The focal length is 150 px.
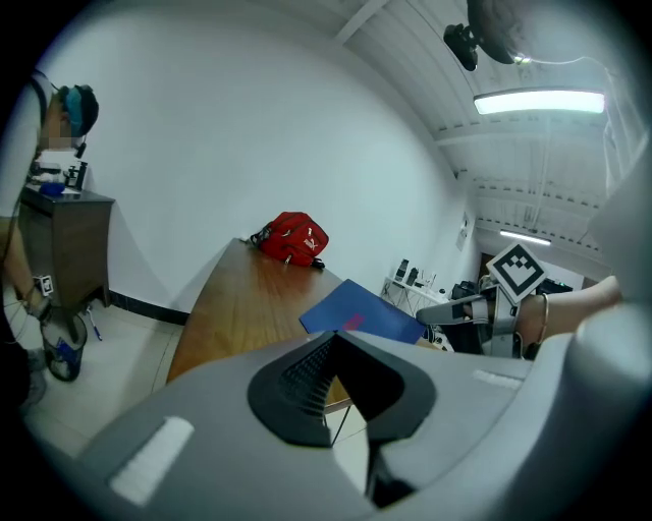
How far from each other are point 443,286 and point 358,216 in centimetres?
205.6

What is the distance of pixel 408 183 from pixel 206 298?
5.874ft

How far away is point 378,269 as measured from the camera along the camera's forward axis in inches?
59.21

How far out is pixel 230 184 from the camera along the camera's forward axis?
0.750m

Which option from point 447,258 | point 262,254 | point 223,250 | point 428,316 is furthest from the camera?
point 447,258

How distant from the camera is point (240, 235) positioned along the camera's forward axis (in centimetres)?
85.7

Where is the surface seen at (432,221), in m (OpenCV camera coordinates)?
(1.393, -0.516, 1.793)

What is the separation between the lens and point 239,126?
2.160 feet

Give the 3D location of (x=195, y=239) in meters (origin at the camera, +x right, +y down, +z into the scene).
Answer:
(-0.776, -0.118, 0.732)

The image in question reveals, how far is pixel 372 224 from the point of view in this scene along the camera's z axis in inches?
51.60

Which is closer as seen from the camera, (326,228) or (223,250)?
(223,250)

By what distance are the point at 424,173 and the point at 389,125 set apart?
71.1 cm

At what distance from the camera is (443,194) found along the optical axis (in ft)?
5.908

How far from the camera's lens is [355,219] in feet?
3.973

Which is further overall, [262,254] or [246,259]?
[262,254]

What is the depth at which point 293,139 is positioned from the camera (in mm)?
828

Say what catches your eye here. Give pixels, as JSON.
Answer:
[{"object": "raised cover", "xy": [360, 313]}]

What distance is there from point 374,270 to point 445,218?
160.1 centimetres
